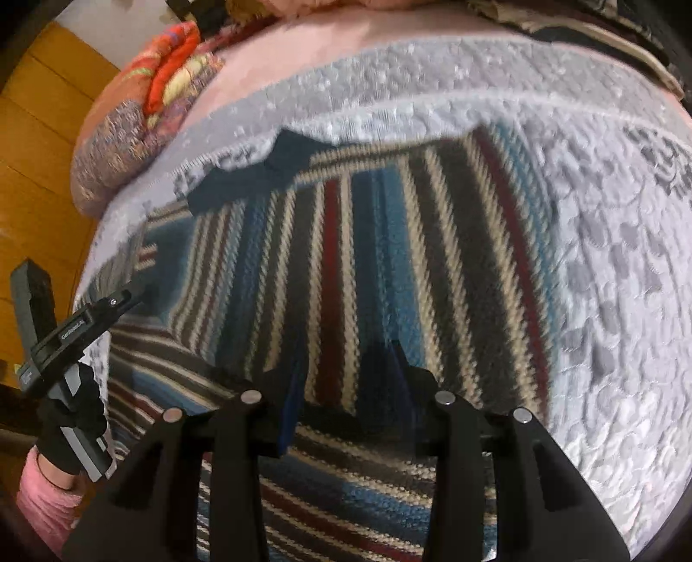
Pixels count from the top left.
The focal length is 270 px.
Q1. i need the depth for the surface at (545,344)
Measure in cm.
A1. 9.2 centimeters

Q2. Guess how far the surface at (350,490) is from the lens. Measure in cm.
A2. 12.6 centimeters

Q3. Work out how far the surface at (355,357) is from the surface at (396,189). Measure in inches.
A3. 4.1 inches

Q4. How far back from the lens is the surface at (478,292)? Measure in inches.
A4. 4.5 inches

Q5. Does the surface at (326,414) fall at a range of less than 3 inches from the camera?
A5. no

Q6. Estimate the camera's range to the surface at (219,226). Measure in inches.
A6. 8.8 inches

